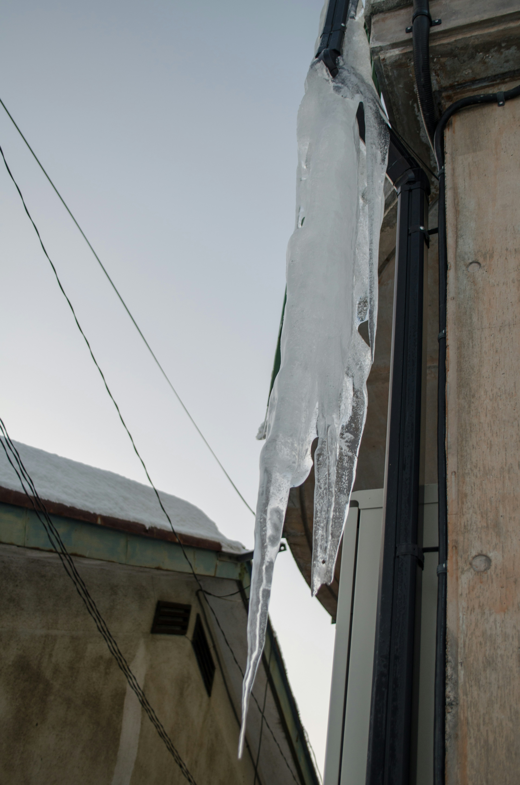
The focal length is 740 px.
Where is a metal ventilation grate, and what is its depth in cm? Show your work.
Location: (203, 655)
Opposite edges: (197, 613), (210, 694)
Size in the image = √((210 − 197)² + (694 − 613)²) = 82 px
Real size ≈ 34.0 cm
Depth = focal length × real size / size in the image = 740 × 34.0 / 82 = 306.8 cm
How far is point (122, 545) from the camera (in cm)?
237.0
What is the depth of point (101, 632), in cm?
252.5
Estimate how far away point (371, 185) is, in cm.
108.2
